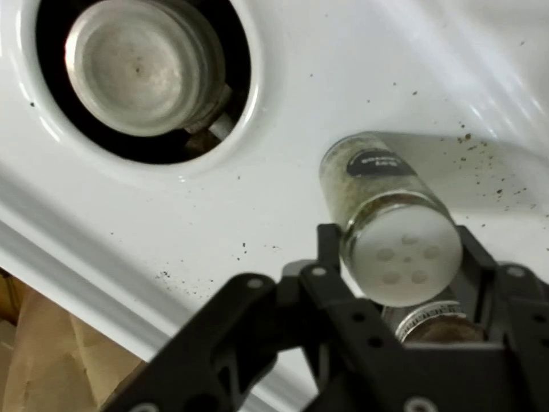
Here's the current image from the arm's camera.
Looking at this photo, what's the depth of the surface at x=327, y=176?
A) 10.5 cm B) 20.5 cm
B) 20.5 cm
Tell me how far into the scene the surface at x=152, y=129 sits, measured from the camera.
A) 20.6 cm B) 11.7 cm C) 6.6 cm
A) 20.6 cm
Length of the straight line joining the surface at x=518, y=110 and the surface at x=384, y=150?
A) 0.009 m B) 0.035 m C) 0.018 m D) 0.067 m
D) 0.067 m
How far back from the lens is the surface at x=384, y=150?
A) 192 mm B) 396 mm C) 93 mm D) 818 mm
A) 192 mm
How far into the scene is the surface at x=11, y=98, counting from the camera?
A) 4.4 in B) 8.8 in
B) 8.8 in
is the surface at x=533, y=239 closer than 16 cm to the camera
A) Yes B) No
B) No
